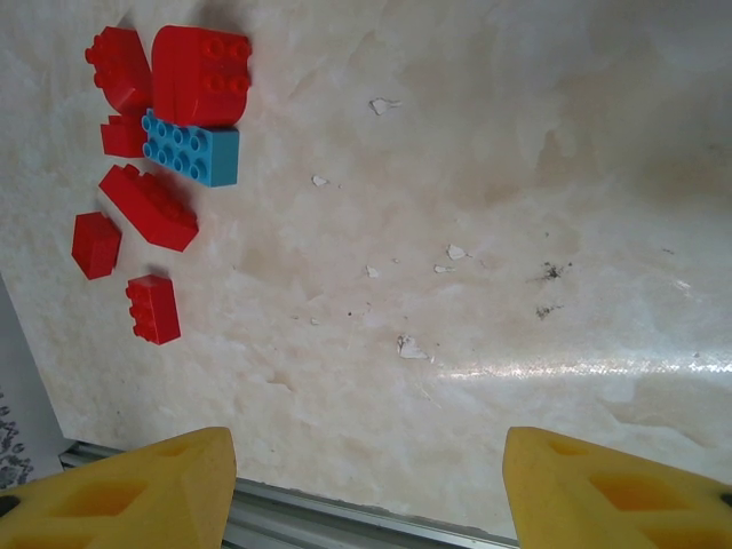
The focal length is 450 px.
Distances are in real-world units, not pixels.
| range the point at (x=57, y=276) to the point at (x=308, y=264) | 385 millimeters |
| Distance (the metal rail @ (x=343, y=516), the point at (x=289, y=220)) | 202 millimeters |
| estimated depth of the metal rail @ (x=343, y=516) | 303 millimeters |
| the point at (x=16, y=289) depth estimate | 591 millimeters |
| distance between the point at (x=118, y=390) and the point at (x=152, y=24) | 361 millimeters |
